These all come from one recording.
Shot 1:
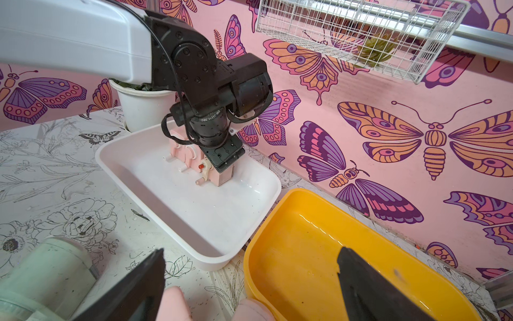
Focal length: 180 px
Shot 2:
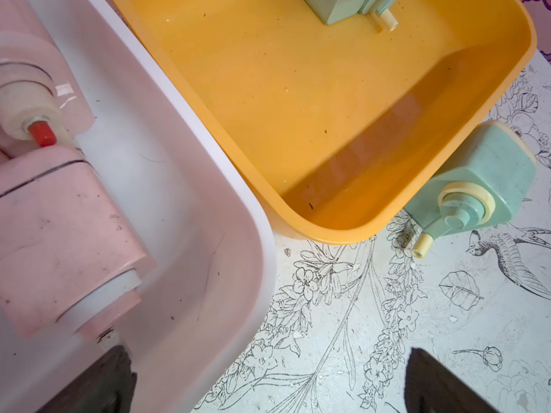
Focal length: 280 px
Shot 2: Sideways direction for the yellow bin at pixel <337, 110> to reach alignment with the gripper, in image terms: left.
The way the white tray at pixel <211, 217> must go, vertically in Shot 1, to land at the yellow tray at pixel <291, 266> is down.
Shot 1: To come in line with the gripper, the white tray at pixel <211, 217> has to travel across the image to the right.
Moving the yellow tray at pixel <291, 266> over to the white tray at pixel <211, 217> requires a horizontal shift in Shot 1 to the left.
